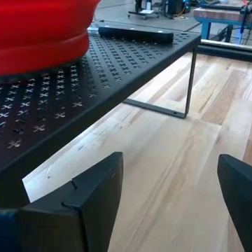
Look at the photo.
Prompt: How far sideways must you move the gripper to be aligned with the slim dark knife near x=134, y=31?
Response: Looks like 3.2 centimeters to the left.

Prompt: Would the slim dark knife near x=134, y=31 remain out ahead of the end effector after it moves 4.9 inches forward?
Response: Yes.

